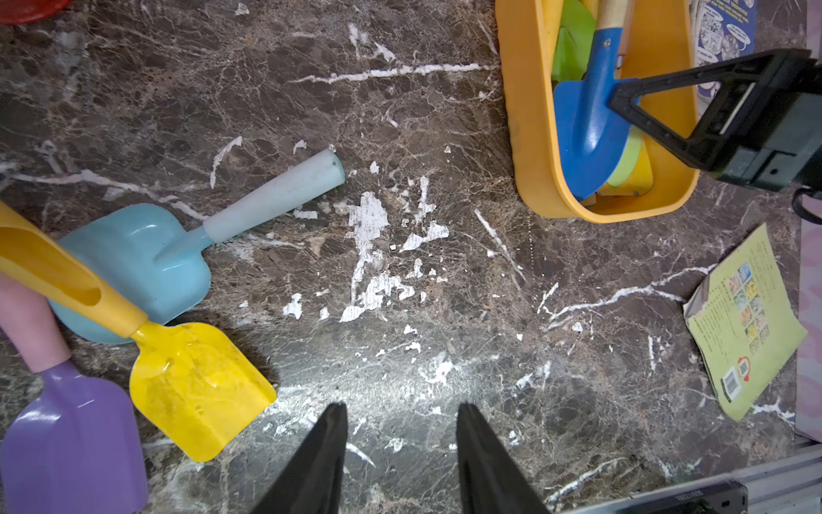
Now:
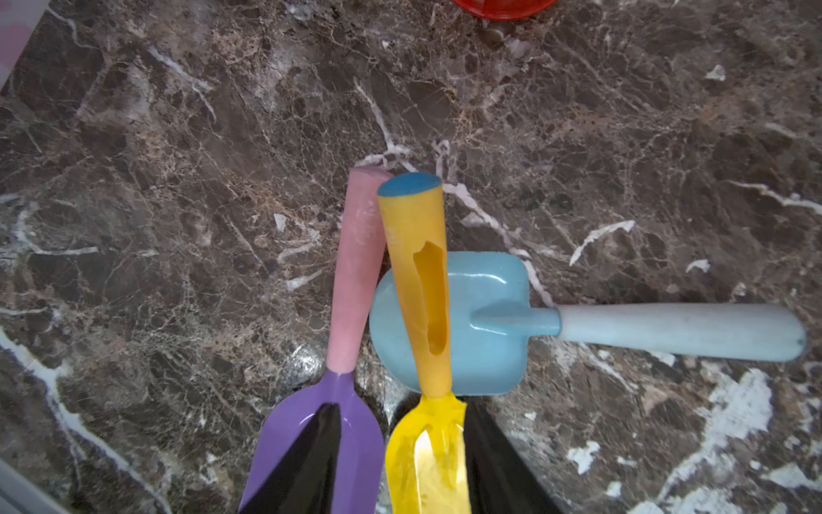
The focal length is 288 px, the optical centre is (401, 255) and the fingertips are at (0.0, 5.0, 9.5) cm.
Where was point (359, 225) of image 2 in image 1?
out of view
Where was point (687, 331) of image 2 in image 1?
[277, 191]
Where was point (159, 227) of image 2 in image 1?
out of view
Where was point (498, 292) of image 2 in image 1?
[165, 235]
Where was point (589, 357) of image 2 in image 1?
[262, 242]
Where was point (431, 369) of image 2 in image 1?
[101, 316]
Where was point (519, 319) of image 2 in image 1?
[178, 245]
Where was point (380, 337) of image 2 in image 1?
[72, 323]
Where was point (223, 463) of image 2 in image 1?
out of view
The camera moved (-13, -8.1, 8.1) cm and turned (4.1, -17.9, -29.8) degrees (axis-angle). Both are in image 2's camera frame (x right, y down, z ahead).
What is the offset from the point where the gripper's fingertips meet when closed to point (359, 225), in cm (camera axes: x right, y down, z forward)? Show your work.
Same point in image 1: out of view, so can't triangulate
Depth ≈ 14.0 cm
Right of the camera ≈ -2.0 cm
Down from the camera ≈ -1.3 cm
Offset = (right, down, depth) - fingertips = (-2.0, -1.3, 14.0) - (0.0, 5.0, 9.5) = (-2.0, -6.3, 4.5) cm
Is that point where the fingertips would close? no
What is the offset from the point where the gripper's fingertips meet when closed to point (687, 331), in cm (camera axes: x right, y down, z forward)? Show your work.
Same point in image 1: (277, 191)
Lens distortion: small
With the camera's turn undone = (277, 191) rotated by (-4.1, 17.9, 29.8) degrees = (410, 188)
Disparity in x = 410 - 687 = -277 px
Pixels from centre = 410 - 401 = 9 px
Depth = (focal length × move right - pixels from centre × move ahead) / disparity = (288 × (-13) - 9 × 8.1) / (-277) = (-3744 - 72.9) / (-277) = -3816.9 / (-277) = 13.8 cm
Right of the camera ≈ 13.8 cm
Down from the camera ≈ 3.4 cm
Offset = (right, down, depth) - fingertips = (13.8, 3.4, 13.8) - (0.0, 5.0, 9.5) = (13.8, -1.6, 4.3) cm
Is that point where the fingertips would close? no
